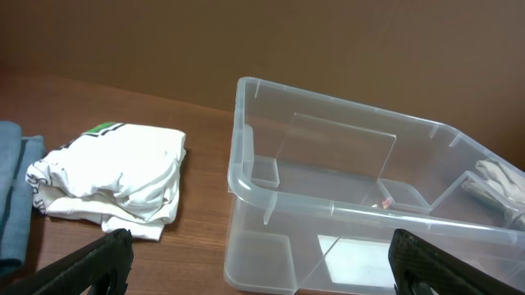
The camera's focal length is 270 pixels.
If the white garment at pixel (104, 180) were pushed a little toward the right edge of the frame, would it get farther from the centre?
no
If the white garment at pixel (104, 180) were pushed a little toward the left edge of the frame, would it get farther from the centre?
yes
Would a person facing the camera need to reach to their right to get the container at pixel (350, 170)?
no
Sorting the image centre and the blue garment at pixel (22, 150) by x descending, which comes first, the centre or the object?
the centre
